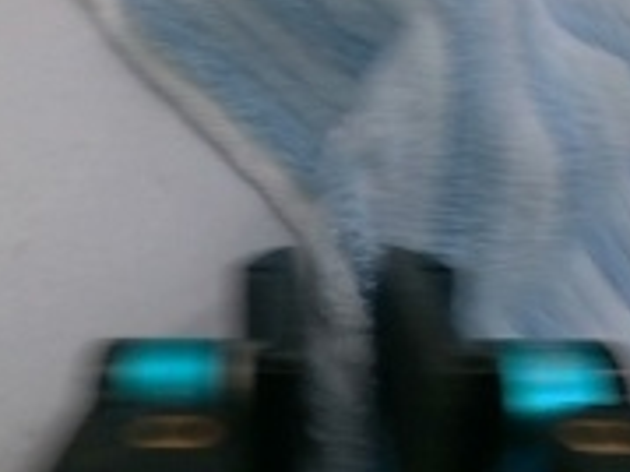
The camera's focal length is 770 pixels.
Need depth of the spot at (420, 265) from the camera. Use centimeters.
9.4 cm
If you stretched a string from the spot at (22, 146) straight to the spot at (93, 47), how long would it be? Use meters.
0.026 m
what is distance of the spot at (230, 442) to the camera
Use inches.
2.7 in
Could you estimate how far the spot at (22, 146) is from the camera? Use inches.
5.2 in
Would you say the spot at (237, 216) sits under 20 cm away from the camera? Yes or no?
Yes
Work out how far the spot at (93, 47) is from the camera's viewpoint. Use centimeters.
14.6 cm
